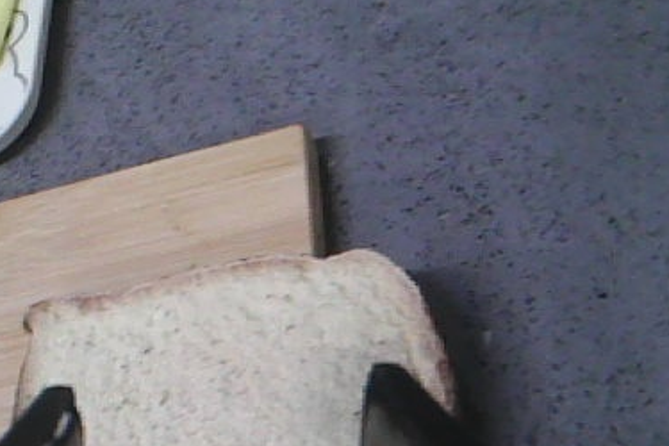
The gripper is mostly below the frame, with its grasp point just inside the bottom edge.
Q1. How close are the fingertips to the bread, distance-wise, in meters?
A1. 0.150

